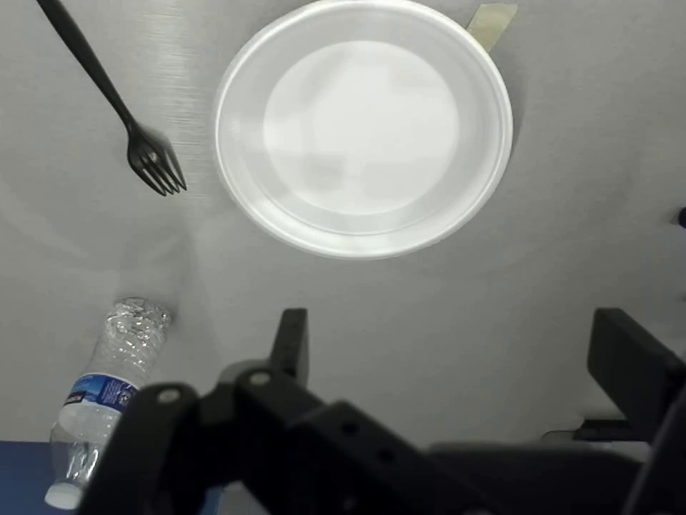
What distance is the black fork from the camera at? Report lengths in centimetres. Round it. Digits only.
40

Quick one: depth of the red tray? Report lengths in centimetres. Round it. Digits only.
Not in the image

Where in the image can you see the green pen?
No green pen in view

